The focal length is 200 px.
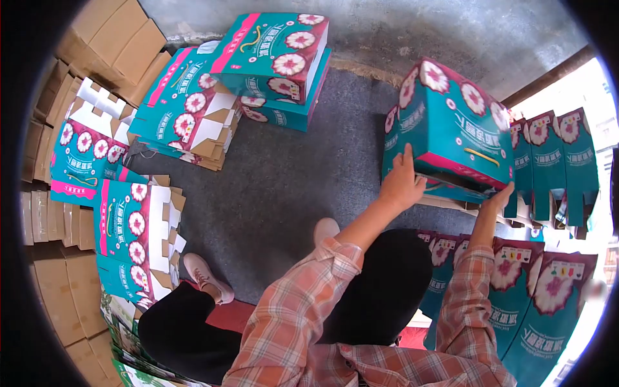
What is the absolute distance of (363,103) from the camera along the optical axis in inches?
31.35

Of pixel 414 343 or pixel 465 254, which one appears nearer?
pixel 465 254

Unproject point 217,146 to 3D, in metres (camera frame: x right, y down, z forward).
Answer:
(-0.397, -0.170, 0.650)

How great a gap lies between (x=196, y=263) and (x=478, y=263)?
0.861m

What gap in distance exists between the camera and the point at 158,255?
1.752 feet

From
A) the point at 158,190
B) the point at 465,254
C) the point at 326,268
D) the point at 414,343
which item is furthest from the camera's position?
the point at 414,343

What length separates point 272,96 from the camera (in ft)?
1.906

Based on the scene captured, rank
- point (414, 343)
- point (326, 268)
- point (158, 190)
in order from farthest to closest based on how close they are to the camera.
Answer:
point (414, 343) → point (158, 190) → point (326, 268)

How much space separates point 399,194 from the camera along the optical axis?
1.071ft

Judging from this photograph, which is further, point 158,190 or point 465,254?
point 158,190

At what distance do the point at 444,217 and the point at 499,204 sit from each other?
0.473 meters

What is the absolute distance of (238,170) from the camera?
704 millimetres

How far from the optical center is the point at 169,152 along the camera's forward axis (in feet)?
2.165

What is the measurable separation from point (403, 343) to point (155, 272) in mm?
1107

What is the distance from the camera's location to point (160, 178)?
627 mm

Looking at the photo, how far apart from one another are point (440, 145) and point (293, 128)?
54.7 cm

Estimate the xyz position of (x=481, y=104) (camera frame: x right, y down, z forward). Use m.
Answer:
(0.407, -0.226, 0.355)

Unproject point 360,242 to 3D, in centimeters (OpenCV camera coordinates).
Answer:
(5.4, 7.4, 28.4)

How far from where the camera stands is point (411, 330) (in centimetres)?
67.4

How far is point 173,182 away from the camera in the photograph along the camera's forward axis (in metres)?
0.685

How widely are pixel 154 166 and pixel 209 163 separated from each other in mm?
355

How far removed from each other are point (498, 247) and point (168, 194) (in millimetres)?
1030

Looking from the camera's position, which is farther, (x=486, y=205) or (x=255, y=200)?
(x=255, y=200)
